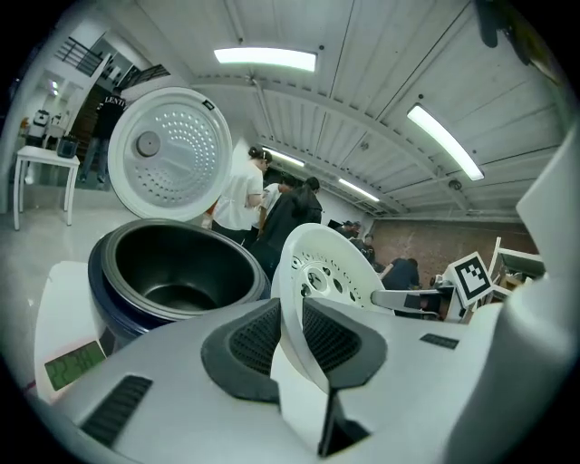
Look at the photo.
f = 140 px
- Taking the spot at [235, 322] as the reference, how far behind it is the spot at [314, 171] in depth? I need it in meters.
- The offset in depth of the spot at [314, 171] relative to the spot at [235, 322] is 4.00 m.
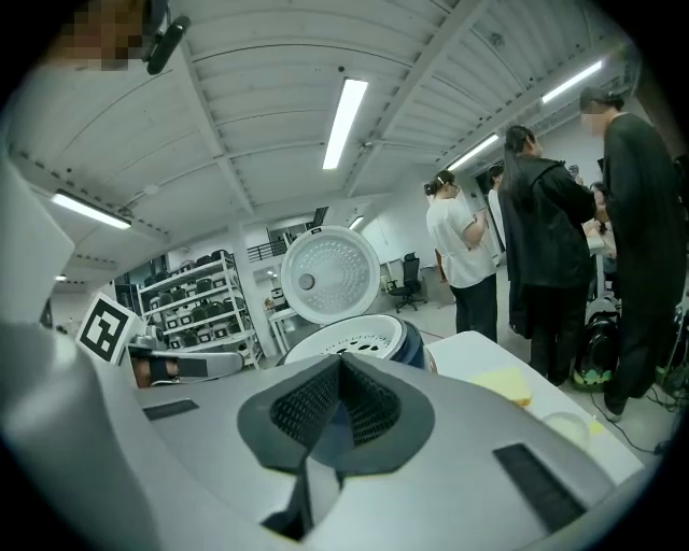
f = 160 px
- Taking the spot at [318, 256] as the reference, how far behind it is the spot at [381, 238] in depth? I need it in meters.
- The offset in depth of the spot at [381, 238] relative to the spot at [318, 256] is 4.07 m.
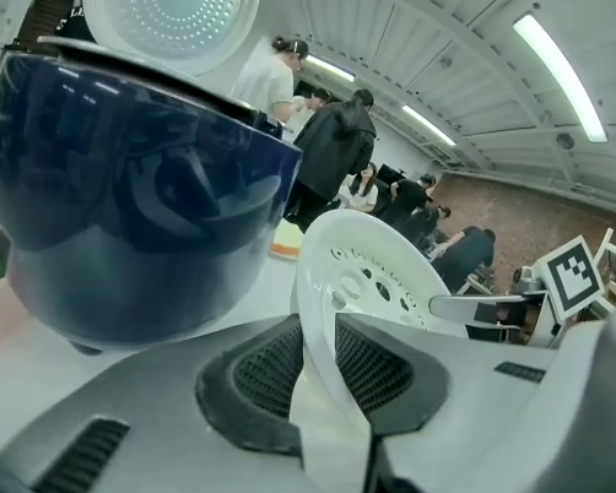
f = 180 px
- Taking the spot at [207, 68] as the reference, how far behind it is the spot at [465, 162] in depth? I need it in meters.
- The offset in depth of the spot at [465, 162] relative to the spot at [207, 68] is 1.17 m.
